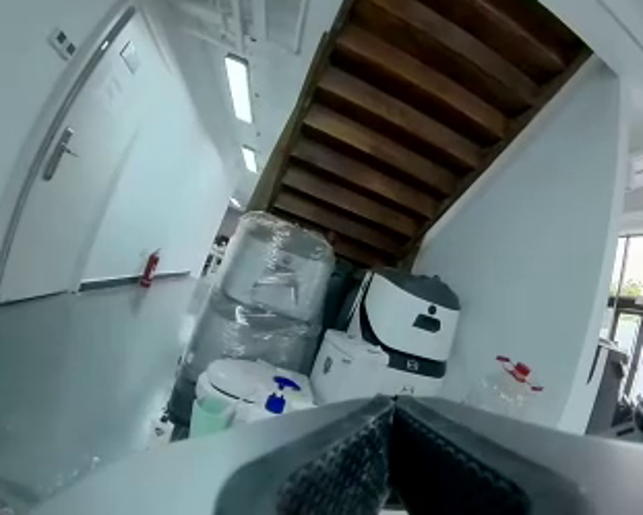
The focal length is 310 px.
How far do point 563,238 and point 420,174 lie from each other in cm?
105.0

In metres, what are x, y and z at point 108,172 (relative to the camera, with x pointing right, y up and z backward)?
(-1.674, 0.631, -2.255)

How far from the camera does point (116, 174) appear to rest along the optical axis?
2381 mm

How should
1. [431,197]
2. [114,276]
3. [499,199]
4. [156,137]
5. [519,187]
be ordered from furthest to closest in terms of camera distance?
[114,276], [156,137], [431,197], [499,199], [519,187]

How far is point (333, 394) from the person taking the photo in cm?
114.4

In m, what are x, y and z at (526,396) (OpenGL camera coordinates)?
(0.751, -0.544, -0.964)

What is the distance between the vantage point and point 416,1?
1.252 m

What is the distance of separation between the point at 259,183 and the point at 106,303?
1.689 meters

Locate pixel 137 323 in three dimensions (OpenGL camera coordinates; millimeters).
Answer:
(-1533, -542, -2493)

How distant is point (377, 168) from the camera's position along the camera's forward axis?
7.028 feet

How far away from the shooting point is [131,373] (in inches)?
68.95

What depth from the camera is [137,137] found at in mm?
2432

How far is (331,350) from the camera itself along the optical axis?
127.6 centimetres

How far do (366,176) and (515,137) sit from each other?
40.43 inches

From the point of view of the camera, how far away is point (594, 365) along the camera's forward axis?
46.15 inches

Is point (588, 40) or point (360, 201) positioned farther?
point (360, 201)

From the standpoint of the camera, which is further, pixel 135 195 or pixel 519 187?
pixel 135 195

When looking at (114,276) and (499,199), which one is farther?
(114,276)

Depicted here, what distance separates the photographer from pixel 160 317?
2.847m

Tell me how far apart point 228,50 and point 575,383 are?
9.994ft

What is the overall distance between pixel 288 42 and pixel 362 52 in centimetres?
92.3

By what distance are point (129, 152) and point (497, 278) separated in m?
2.866

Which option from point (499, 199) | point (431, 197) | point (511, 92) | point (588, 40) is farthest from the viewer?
point (431, 197)
